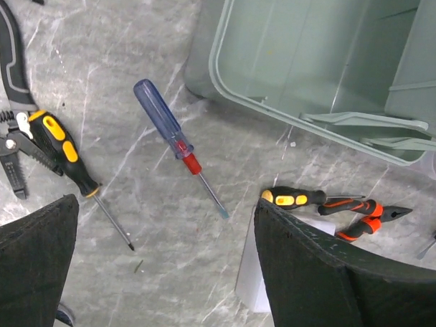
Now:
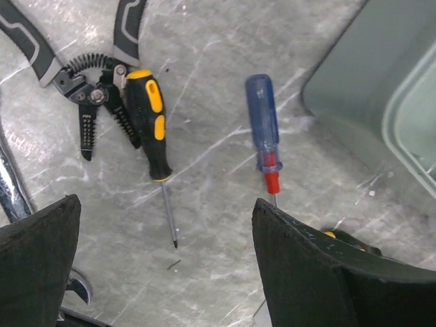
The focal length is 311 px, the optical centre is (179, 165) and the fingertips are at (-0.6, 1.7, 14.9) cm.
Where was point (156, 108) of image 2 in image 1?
[59, 137]
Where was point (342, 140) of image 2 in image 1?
[242, 109]
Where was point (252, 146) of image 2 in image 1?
[163, 141]
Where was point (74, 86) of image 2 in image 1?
out of view
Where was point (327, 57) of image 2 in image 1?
[192, 47]
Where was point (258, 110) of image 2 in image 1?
[152, 109]
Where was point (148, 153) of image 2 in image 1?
[70, 176]
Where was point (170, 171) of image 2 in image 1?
[97, 185]
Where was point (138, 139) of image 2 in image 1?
[57, 167]
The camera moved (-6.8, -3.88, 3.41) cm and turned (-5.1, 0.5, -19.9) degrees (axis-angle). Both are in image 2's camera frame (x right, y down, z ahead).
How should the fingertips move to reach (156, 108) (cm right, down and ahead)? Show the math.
Match in image 1: (59, 137)
Lens distortion: small
With the camera's turn undone = (59, 137) rotated by (5.1, -0.5, 19.9) degrees = (76, 68)
Parallax in x = 76 - 156 = -80 px
Pixels from centre = 76 - 179 = -103 px
Depth = (focal length * move right - pixels from centre * move ahead) / parallax = (311 * (-6.8) - (-103) * 3.41) / (-80) = (-2114.8 - (-351.23)) / (-80) = -1763.57 / (-80) = 22.0 cm
Right of the camera = (x - centre x) * depth / focal length = (156 - 179) * 22.0 / 311 = -1.6 cm
Down from the camera = (y - centre y) * depth / focal length = (108 - 165) * 22.0 / 311 = -4.0 cm
Offset = (right, down, depth) - fingertips = (-1.6, -4.0, 22.0) - (-0.6, 1.7, 14.9) = (-1.0, -5.7, 7.1) cm
Between the fingers? no
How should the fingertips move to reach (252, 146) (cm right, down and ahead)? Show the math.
Match in image 1: (163, 141)
Lens distortion: small
With the camera's turn undone = (163, 141) rotated by (5.1, -0.5, 19.9) degrees = (174, 109)
Parallax in x = 174 - 252 = -78 px
Pixels from centre = 174 - 179 = -5 px
Depth = (focal length * move right - pixels from centre * move ahead) / parallax = (311 * (-6.8) - (-5) * 3.41) / (-78) = (-2114.8 - (-17.05)) / (-78) = -2097.75 / (-78) = 26.9 cm
Right of the camera = (x - centre x) * depth / focal length = (252 - 179) * 26.9 / 311 = 6.3 cm
Down from the camera = (y - centre y) * depth / focal length = (146 - 165) * 26.9 / 311 = -1.6 cm
Offset = (right, down, depth) - fingertips = (6.3, -1.6, 26.9) - (-0.6, 1.7, 14.9) = (6.9, -3.3, 12.0) cm
Between the fingers? no
